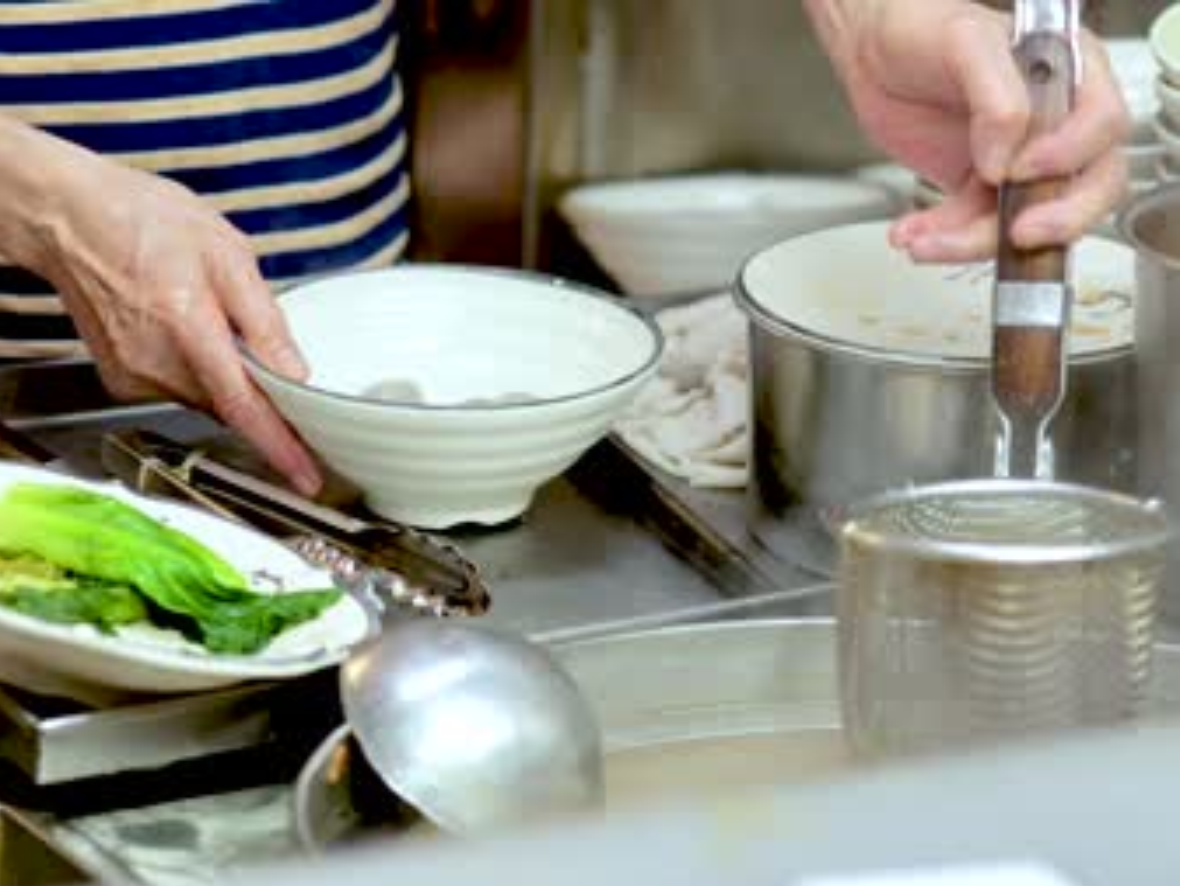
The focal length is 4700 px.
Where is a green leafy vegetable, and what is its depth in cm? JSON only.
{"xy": [113, 569], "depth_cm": 199.2}
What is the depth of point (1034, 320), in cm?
208.2
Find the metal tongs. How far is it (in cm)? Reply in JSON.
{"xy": [250, 506], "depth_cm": 217.2}
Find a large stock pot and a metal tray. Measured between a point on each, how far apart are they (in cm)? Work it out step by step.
Large stock pot: at (908, 379), depth ≈ 210.9 cm
Metal tray: at (64, 404), depth ≈ 234.5 cm
Offset in the image plane ≈ 39.4 cm
Depth offset = 234.5 - 210.9 = 23.6 cm
Total distance = sqrt(offset in the image plane^2 + depth offset^2) = sqrt(39.4^2 + 23.6^2) = 45.9 cm
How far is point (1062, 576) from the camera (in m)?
1.776
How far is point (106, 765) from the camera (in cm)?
193.1
